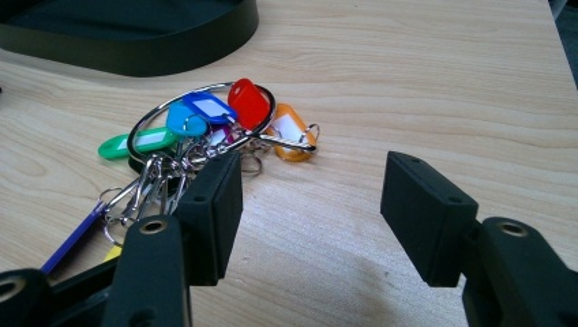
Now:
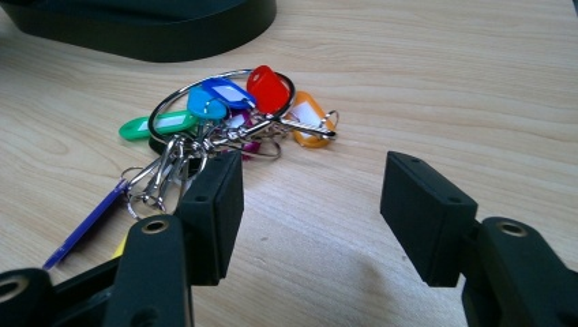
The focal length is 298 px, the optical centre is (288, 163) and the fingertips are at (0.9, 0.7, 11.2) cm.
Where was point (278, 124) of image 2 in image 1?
[258, 140]
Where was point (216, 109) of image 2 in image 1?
[195, 126]
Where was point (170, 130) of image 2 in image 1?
[150, 148]
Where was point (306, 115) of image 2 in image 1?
[287, 127]
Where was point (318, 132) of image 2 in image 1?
[298, 147]
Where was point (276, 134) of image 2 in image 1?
[257, 149]
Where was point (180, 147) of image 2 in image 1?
[158, 167]
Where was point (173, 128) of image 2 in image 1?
[153, 146]
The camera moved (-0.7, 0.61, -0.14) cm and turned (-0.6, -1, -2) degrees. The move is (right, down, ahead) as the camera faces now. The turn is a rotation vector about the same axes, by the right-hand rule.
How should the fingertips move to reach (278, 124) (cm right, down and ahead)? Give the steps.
Match in image 1: (258, 140)
Lens distortion: small
With the camera's turn undone = (258, 140) rotated by (0.6, 1, 2) degrees = (264, 136)
Disparity in x = 264 - 278 = -14 px
Pixels from centre = 264 - 288 = -24 px
Depth = (focal length · move right - pixels from centre · move ahead) / disparity = (298 · (-0.7) - (-24) · (-0.14)) / (-14) = (-208.6 - 3.36) / (-14) = -211.96 / (-14) = 15.1 cm
Right of the camera = (x - centre x) · depth / focal length = (278 - 288) · 15.1 / 298 = -0.5 cm
Down from the camera = (y - centre y) · depth / focal length = (124 - 163) · 15.1 / 298 = -2.0 cm
From the fingertips = (right, down, depth) - fingertips = (-0.5, -2.0, 15.1) - (0.9, 0.7, 11.2) = (-1.4, -2.7, 3.9) cm
If I closed now, would that point be between the fingertips? no
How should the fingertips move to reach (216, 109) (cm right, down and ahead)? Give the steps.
Match in image 1: (195, 126)
Lens distortion: small
With the camera's turn undone = (195, 126) rotated by (0.6, 1, 2) degrees = (202, 120)
Disparity in x = 202 - 216 = -14 px
Pixels from centre = 202 - 288 = -86 px
Depth = (focal length · move right - pixels from centre · move ahead) / disparity = (298 · (-0.7) - (-86) · (-0.14)) / (-14) = (-208.6 - 12.04) / (-14) = -220.64 / (-14) = 15.8 cm
Right of the camera = (x - centre x) · depth / focal length = (216 - 288) · 15.8 / 298 = -3.8 cm
Down from the camera = (y - centre y) · depth / focal length = (109 - 163) · 15.8 / 298 = -2.9 cm
From the fingertips = (right, down, depth) - fingertips = (-3.8, -2.9, 15.8) - (0.9, 0.7, 11.2) = (-4.7, -3.6, 4.6) cm
If I closed now, would that point be between the fingertips? no
